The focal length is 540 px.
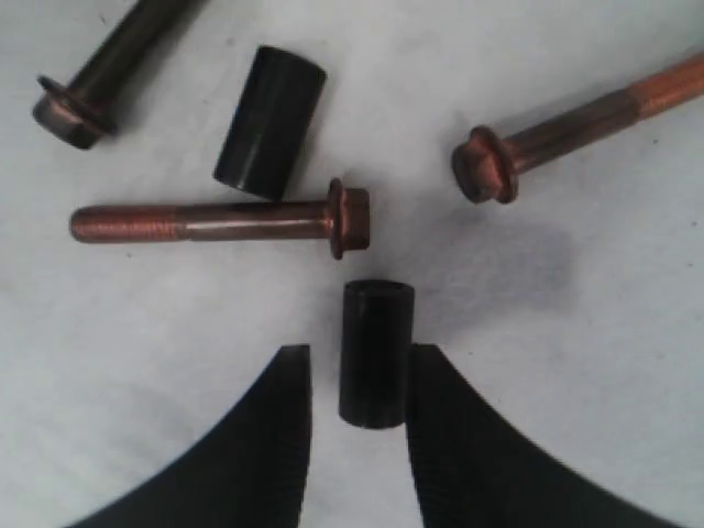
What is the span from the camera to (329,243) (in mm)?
133

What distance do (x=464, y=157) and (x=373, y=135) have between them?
24 mm

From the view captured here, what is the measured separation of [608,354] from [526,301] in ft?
0.088

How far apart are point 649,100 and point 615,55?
0.050 feet

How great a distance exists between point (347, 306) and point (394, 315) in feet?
0.040

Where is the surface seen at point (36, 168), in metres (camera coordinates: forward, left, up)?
(0.139, 0.080, 0.018)

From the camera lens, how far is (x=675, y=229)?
14.4cm

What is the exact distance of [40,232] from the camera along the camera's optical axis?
0.461 feet

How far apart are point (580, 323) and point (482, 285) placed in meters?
0.028

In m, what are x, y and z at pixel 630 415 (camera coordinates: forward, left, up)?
(0.148, -0.075, -0.047)

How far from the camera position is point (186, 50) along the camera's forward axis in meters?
0.137

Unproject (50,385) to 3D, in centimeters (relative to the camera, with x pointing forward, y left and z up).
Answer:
(14.4, 8.0, -3.8)

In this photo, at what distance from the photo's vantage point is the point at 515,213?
143mm

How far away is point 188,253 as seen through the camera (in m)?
0.142

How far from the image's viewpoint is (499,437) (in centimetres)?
7.9

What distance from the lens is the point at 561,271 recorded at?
144mm

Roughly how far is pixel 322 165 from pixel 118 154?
0.170 ft

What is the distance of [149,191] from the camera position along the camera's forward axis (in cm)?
14.0
